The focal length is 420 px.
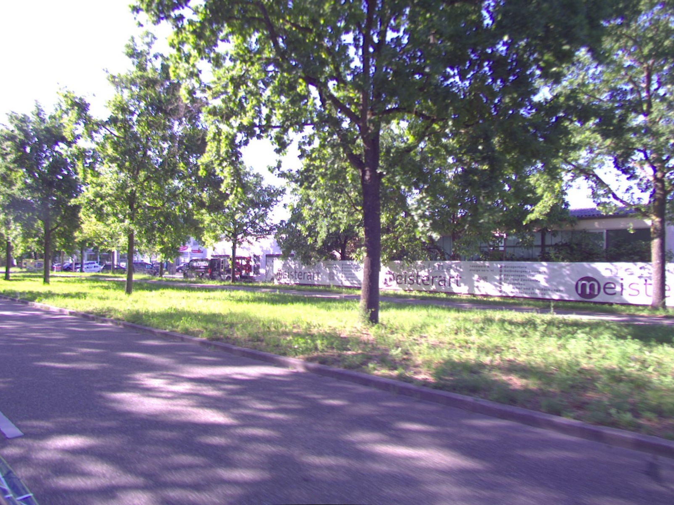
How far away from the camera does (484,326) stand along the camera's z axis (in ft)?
29.5

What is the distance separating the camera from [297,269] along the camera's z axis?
96.6ft

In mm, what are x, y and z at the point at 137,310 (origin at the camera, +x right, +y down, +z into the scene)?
(-5459, 1552, 11356)

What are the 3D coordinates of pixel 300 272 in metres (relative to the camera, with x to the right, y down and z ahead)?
(-2.59, 1.39, 29.16)

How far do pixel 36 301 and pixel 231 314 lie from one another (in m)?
9.42

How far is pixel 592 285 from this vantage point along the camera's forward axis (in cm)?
1753

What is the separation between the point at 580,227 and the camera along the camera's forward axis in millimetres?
22430

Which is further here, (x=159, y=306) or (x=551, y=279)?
(x=551, y=279)

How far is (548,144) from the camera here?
8.43 meters

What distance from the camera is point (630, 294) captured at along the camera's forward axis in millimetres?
16595

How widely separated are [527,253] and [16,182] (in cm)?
3120

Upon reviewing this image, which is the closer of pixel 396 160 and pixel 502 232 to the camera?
pixel 396 160

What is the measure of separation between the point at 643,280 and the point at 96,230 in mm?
46230

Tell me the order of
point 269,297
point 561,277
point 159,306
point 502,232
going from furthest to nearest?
1. point 502,232
2. point 561,277
3. point 269,297
4. point 159,306

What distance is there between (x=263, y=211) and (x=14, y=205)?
582 inches

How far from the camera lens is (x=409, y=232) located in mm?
26680

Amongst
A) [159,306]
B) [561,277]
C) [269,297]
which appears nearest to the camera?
[159,306]

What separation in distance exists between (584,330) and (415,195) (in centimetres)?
460

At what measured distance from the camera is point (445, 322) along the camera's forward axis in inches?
368

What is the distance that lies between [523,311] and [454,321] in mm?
3981

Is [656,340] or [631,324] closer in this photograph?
[656,340]

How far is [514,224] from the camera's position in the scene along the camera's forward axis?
865 inches

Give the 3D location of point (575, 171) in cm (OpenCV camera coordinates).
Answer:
(875, -289, 1574)
